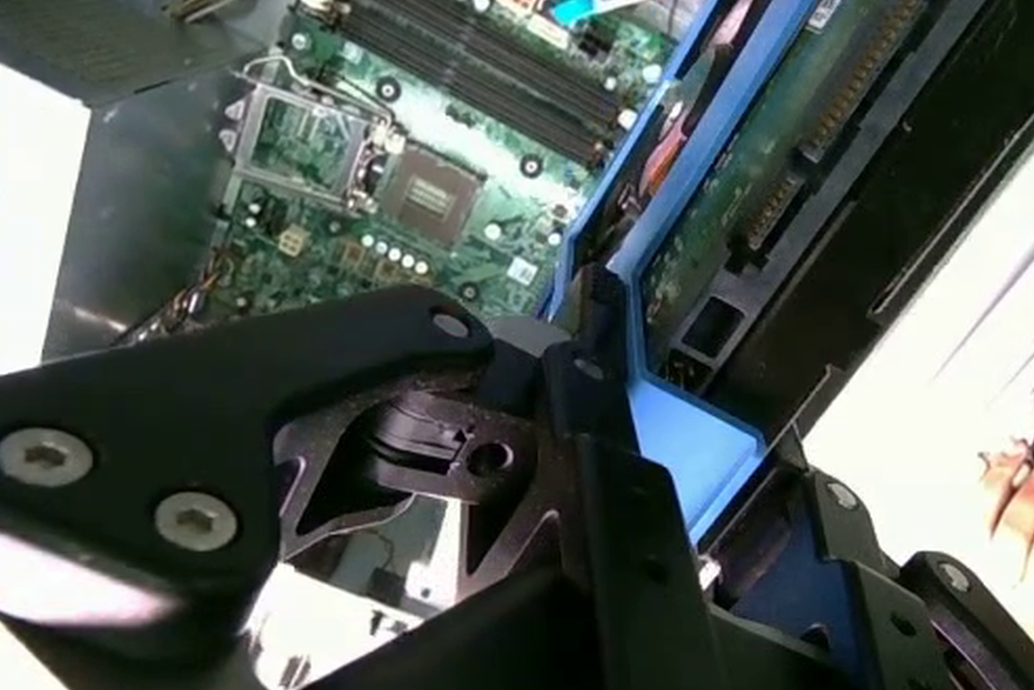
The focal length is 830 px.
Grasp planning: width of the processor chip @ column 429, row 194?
3.9 cm
